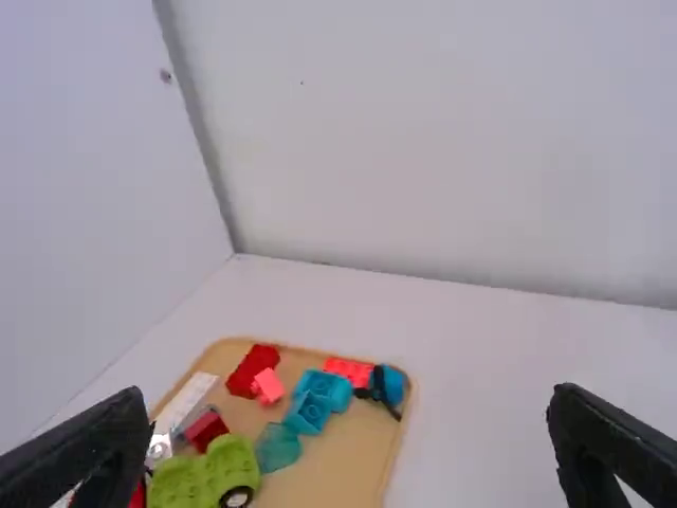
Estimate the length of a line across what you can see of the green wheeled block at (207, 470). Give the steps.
Physical size ≈ 9.5 cm
Endpoints: (154, 470), (259, 470)
Size in pixels = 259 − 154 = 105 px
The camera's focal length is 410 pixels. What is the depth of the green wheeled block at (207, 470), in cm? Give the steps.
Depth = focal length × physical size / size in pixels = 410 × 9.5 / 105 = 37.1 cm
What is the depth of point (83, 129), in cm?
46.7
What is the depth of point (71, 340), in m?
0.482
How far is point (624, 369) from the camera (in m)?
0.428
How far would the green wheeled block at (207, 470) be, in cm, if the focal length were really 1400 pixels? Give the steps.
Depth = focal length × physical size / size in pixels = 1400 × 9.5 / 105 = 126.7 cm
